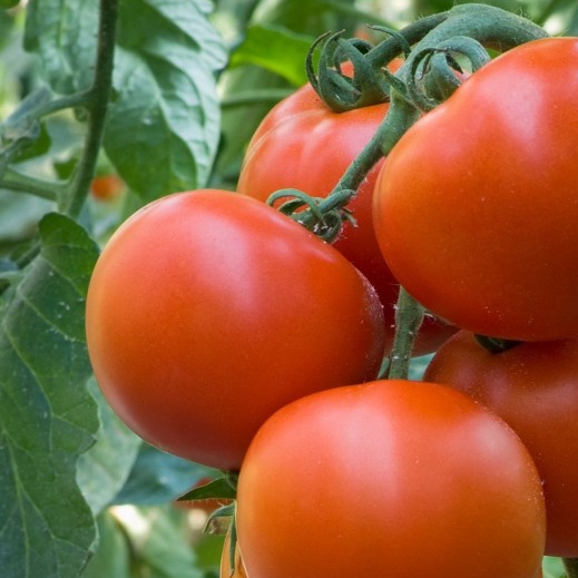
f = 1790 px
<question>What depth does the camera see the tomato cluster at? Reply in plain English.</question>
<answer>Looks like 0.392 m.</answer>
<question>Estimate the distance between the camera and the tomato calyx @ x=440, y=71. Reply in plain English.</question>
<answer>Depth: 0.413 m.</answer>
